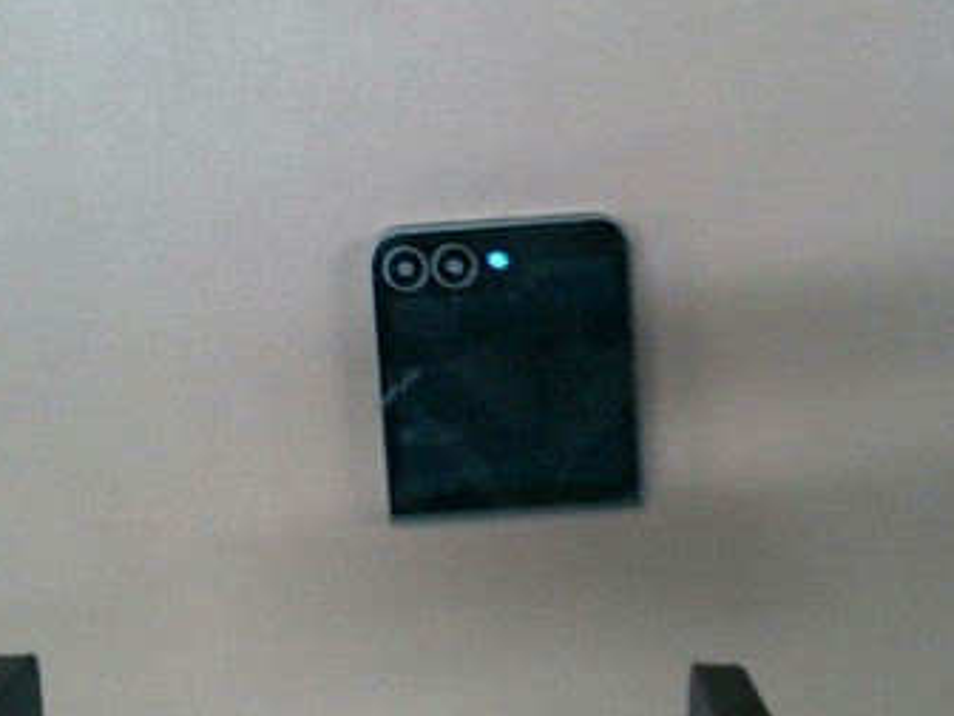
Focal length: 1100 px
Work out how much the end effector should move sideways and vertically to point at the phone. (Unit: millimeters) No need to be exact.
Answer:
That's 29 millimetres to the right and 34 millimetres up.
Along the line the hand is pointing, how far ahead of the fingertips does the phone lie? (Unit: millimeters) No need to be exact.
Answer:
That'd be 149 millimetres.
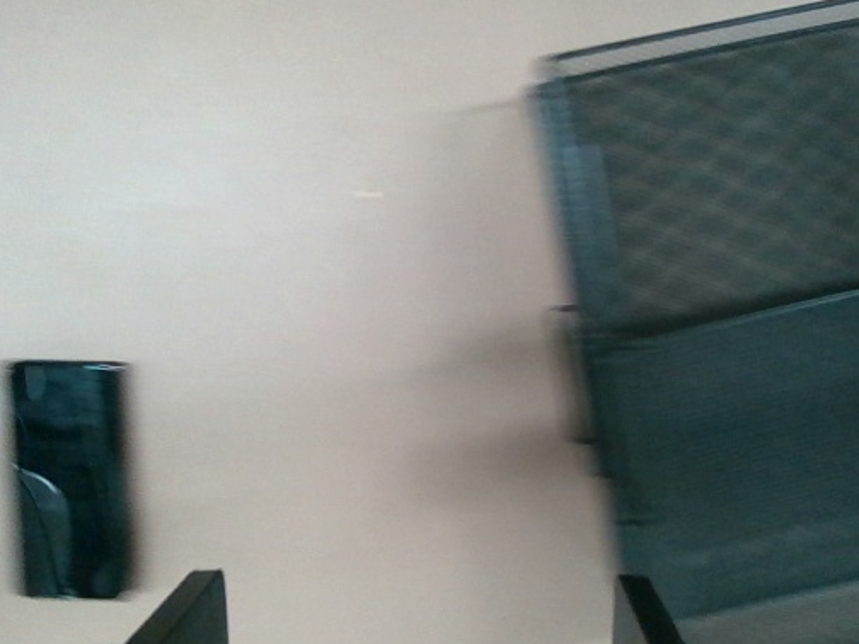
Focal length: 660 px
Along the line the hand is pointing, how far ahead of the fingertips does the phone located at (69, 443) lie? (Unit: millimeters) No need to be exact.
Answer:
That'd be 253 millimetres.
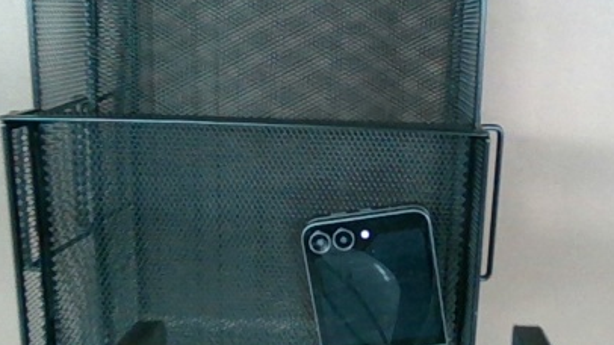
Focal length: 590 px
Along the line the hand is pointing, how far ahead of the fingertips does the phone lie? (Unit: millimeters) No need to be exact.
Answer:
That'd be 193 millimetres.
